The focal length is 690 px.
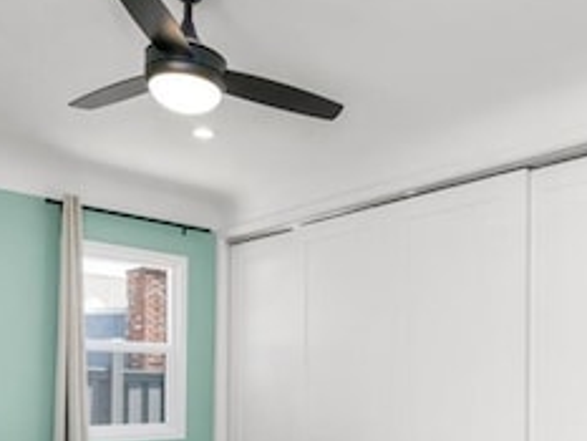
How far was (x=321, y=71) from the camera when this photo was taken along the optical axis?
3256 mm

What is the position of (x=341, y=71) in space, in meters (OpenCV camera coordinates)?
(0.24, -0.64, 3.25)

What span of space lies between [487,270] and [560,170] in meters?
0.63

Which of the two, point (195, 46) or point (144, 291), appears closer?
point (195, 46)

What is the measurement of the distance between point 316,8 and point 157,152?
6.68 ft

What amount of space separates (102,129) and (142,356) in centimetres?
172

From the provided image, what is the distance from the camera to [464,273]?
369cm

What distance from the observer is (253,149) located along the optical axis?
4.42 m

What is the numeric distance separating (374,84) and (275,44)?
582 millimetres

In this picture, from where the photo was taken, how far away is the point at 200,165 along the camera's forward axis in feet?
15.6

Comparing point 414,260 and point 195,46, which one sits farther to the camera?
point 414,260

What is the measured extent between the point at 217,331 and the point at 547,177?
2898 millimetres

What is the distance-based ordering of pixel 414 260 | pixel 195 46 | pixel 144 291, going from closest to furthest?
pixel 195 46 < pixel 414 260 < pixel 144 291

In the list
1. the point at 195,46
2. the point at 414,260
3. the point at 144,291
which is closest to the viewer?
the point at 195,46

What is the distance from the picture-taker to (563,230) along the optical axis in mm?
3277

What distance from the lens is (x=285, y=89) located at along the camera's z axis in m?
2.69

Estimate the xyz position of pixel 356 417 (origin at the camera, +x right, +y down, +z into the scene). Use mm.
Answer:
(407, 1251, 4196)

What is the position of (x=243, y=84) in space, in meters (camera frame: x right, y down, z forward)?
(-0.16, -0.46, 2.62)

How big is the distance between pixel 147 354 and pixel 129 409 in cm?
42

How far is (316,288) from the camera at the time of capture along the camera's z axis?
4.63m

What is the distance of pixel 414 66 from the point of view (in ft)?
10.4

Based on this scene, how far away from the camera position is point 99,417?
474 centimetres
